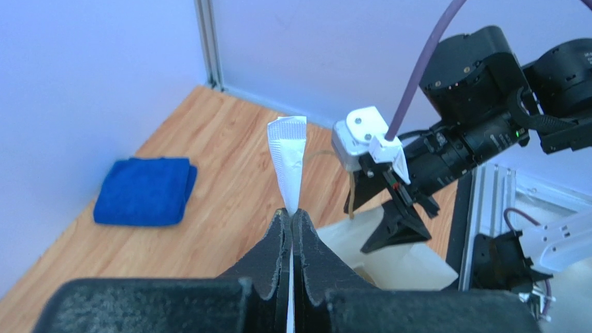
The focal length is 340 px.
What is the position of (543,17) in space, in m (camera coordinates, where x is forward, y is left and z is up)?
(0.571, -0.416, 0.251)

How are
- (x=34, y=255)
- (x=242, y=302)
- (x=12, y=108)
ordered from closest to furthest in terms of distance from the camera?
(x=242, y=302)
(x=12, y=108)
(x=34, y=255)

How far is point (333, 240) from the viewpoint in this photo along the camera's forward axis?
40.1cm

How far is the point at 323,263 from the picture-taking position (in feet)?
0.284

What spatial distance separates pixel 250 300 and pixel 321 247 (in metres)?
0.064

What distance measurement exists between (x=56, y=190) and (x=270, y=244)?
642 mm

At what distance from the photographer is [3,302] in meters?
0.552

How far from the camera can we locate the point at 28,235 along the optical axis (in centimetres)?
56.4

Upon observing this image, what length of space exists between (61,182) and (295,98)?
558 mm

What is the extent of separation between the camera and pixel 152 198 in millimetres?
660

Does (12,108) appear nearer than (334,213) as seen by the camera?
Yes

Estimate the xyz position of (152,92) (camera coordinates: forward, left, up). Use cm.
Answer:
(74.9, 31.9, 16.3)

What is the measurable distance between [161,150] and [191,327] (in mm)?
801

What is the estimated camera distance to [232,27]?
32.26 inches

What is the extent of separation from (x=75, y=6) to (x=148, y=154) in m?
0.331

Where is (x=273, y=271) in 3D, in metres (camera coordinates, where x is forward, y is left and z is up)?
(0.081, 0.005, -0.026)

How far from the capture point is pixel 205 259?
625mm

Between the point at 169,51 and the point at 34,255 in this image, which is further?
the point at 169,51

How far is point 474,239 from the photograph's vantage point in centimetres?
68.6

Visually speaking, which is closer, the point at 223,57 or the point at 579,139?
the point at 579,139

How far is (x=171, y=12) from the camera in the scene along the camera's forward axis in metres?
0.721

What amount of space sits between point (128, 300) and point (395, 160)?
0.923 ft

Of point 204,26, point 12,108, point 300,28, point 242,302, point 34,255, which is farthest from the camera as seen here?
point 204,26
